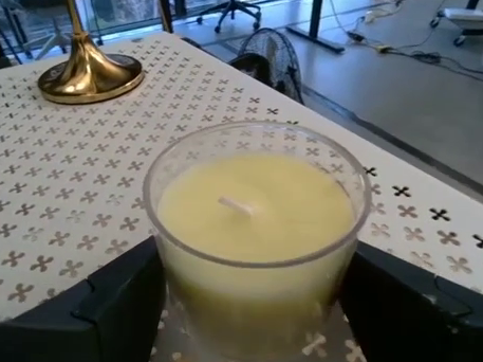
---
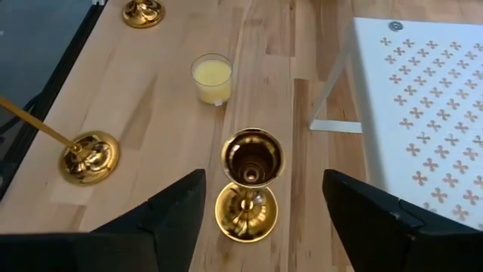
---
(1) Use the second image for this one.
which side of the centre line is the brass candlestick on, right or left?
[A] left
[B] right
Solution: [A] left
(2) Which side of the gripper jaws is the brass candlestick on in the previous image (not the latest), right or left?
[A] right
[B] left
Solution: [B] left
